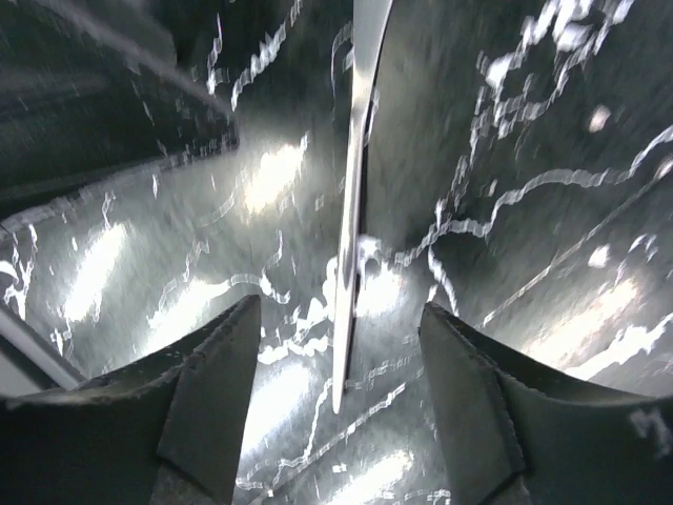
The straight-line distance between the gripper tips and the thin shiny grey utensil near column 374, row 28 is 0.10 m.
